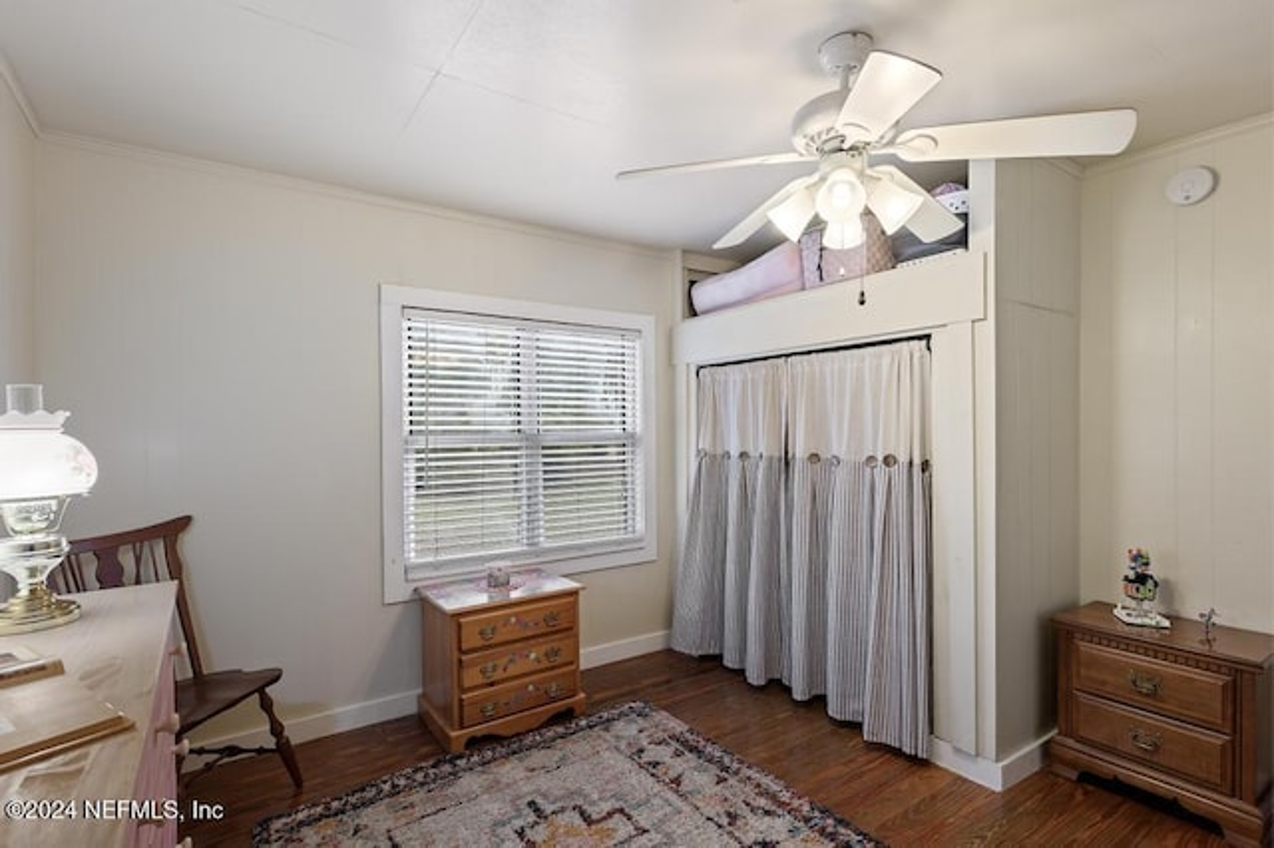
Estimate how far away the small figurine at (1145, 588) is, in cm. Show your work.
Edge pixels: (1132, 547), (1157, 629)
True span: about 32.5 cm
Span in the image = sqrt((1157 - 1132)^2 + (629 - 547)^2) = 86 px
Focal length: about 610 px
Distance = focal length * true span / span in the image = 610 * 32.5 / 86 = 230.5 cm
